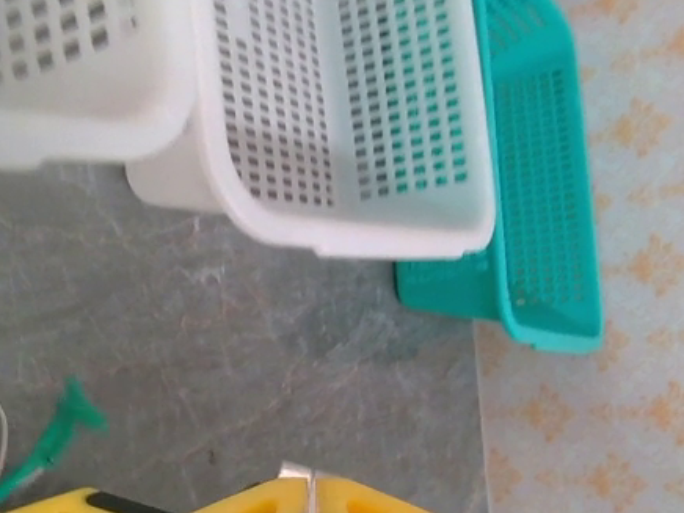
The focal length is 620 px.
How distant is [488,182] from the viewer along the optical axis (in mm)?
427

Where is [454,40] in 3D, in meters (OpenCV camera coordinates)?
(0.077, -0.150, 0.439)

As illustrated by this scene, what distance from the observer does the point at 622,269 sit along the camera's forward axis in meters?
0.642

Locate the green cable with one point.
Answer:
(46, 444)

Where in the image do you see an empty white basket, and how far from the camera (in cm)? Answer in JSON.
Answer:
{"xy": [342, 60], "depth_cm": 46.9}

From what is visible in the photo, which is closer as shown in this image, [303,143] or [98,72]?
[98,72]

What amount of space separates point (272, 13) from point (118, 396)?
0.275m

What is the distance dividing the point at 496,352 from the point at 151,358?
0.485 m

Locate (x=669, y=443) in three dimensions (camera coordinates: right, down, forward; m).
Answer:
(0.313, 0.179, 0.600)

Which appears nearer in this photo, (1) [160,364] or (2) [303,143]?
(1) [160,364]

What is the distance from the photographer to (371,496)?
0.084 m

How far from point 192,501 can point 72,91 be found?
0.699 feet

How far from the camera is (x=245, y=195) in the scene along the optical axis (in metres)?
0.231

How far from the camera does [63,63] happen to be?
0.228 m

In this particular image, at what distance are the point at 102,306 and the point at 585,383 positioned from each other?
1.722 ft

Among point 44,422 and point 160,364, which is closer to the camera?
point 44,422

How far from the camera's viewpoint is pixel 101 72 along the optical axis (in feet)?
0.719

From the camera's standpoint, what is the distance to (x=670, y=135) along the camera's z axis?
62.9cm

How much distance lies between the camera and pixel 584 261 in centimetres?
63.3

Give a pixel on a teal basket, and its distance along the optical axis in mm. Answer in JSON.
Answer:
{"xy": [538, 187], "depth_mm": 668}
